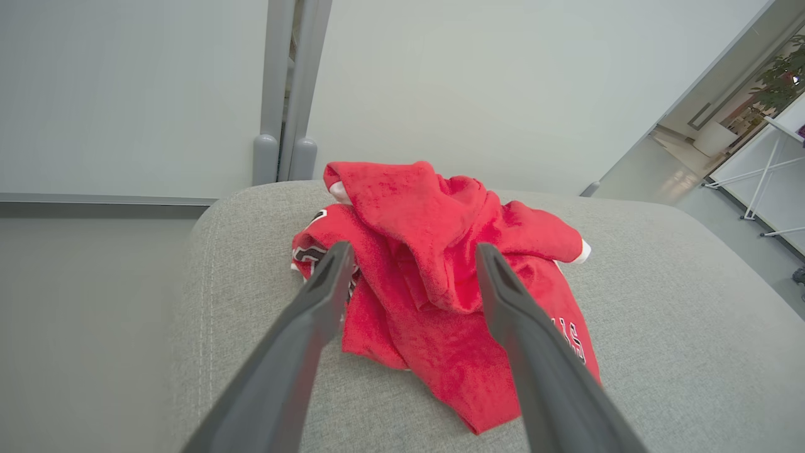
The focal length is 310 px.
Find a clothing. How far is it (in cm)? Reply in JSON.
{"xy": [427, 207], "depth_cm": 17.5}
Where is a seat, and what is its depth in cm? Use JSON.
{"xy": [679, 302], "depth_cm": 40.7}
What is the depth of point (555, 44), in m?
0.591
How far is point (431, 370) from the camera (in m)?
0.191
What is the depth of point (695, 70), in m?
0.769
